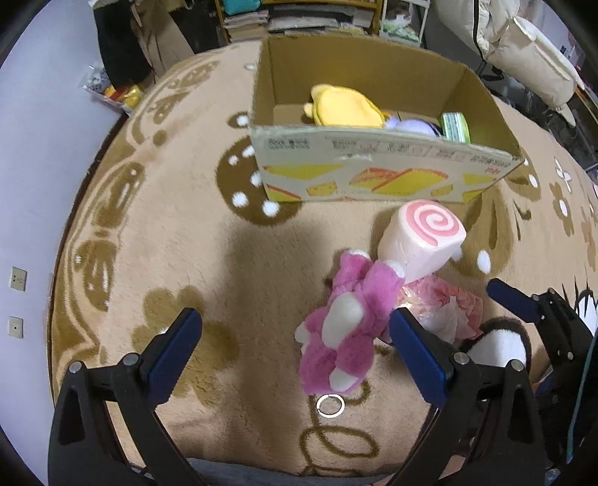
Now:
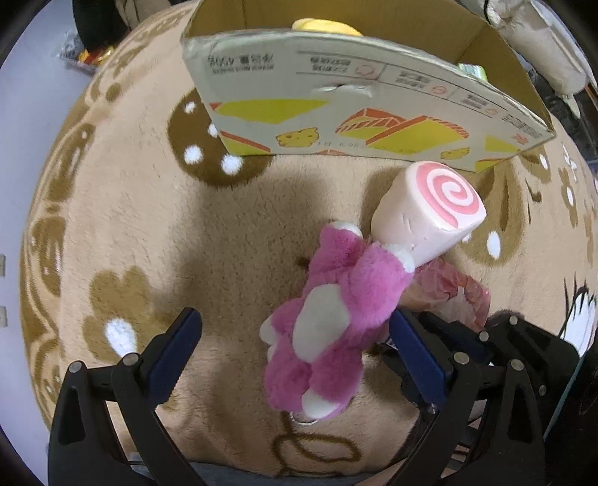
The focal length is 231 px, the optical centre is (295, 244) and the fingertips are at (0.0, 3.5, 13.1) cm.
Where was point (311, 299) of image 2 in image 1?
[335, 304]
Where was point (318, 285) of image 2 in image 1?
[339, 294]
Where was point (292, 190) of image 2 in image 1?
[318, 228]
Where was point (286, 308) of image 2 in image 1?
[316, 314]
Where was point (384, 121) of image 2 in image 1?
[383, 174]
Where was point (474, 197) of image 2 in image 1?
[455, 223]
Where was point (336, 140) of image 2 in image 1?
[349, 189]
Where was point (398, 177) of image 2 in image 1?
[394, 214]
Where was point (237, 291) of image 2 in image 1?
[276, 304]
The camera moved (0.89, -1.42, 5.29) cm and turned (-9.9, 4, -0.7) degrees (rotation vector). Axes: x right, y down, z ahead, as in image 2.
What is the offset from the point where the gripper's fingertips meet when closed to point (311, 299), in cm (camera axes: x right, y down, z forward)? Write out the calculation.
Same point in image 1: (335, 304)
Lens distortion: small
With the camera's turn undone = (335, 304) rotated by (9.9, -4, 0.7) degrees = (317, 263)
Parallax in y = 263 - 299 = -36 px
Pixels from centre = 263 - 244 = 19 px
Depth = (focal length * move down - pixels from centre * move ahead) / parallax = (231 * (-1.42) - 19 * 5.29) / (-36) = (-328.02 - 100.51) / (-36) = -428.53 / (-36) = 11.9 cm
Right of the camera = (x - centre x) * depth / focal length = (311 - 295) * 11.9 / 231 = 0.8 cm
Down from the camera = (y - centre y) * depth / focal length = (299 - 244) * 11.9 / 231 = 2.8 cm
Offset = (right, down, depth) - fingertips = (0.8, 2.8, 11.9) - (0.0, 3.5, 13.1) = (0.8, -0.7, -1.2) cm
Between the fingers? yes
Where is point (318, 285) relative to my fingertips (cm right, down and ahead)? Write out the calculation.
Same point in image 1: (339, 294)
Lens distortion: small
With the camera's turn undone = (339, 294) rotated by (9.9, -4, 0.7) degrees = (321, 253)
Parallax in y = 253 - 285 = -32 px
Pixels from centre = 253 - 244 = 9 px
Depth = (focal length * move down - pixels from centre * move ahead) / parallax = (231 * (-1.42) - 9 * 5.29) / (-32) = (-328.02 - 47.61) / (-32) = -375.63 / (-32) = 11.7 cm
Right of the camera = (x - centre x) * depth / focal length = (318 - 295) * 11.7 / 231 = 1.2 cm
Down from the camera = (y - centre y) * depth / focal length = (285 - 244) * 11.7 / 231 = 2.1 cm
Offset = (right, down, depth) - fingertips = (1.2, 2.1, 11.7) - (0.0, 3.5, 13.1) = (1.2, -1.4, -1.4) cm
Between the fingers? maybe
